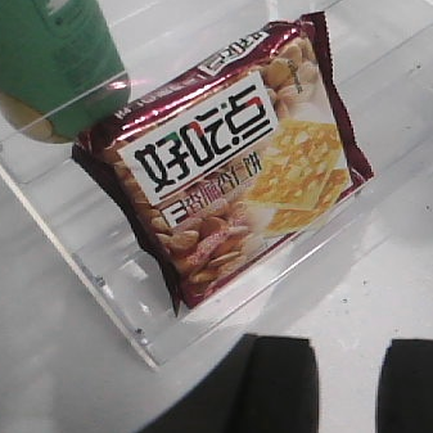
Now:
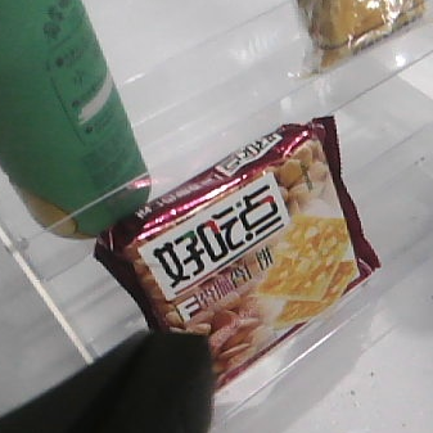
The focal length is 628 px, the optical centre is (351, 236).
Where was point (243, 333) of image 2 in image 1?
[233, 241]
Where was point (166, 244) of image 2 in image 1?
[147, 146]
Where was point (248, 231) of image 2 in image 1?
[234, 135]
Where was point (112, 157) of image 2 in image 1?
[86, 53]
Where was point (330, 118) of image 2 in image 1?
[320, 14]
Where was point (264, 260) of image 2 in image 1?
[252, 166]
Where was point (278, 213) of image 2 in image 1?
[266, 117]
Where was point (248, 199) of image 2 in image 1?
[234, 100]
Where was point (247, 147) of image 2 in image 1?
[231, 45]
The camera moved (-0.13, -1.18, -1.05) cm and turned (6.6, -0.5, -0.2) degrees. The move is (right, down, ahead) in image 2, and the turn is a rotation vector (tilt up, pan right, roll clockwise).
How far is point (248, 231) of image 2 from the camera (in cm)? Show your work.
Match in image 1: (234, 135)
Lens distortion: small
With the camera's turn undone = (234, 135) rotated by (-6.6, 0.5, 0.2) degrees = (241, 208)
Shift in y = 208 − 231 = -23 px
Pixels from centre = 208 − 236 = -28 px
Depth = (focal length × move down − pixels from centre × move ahead) / shift = (628 × (-1.18) − (-28) × (-1.05)) / (-23) = (-741.04 − 29.4) / (-23) = -770.44 / (-23) = 33.5 cm
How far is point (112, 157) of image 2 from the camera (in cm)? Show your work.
Match in image 1: (86, 53)
Lens distortion: small
With the camera's turn undone = (86, 53) rotated by (-6.6, 0.5, 0.2) degrees = (100, 129)
Shift in y = 129 − 157 = -28 px
Pixels from centre = 129 − 236 = -107 px
Depth = (focal length × move down − pixels from centre × move ahead) / shift = (628 × (-1.18) − (-107) × (-1.05)) / (-28) = (-741.04 − 112.35) / (-28) = -853.39 / (-28) = 30.5 cm
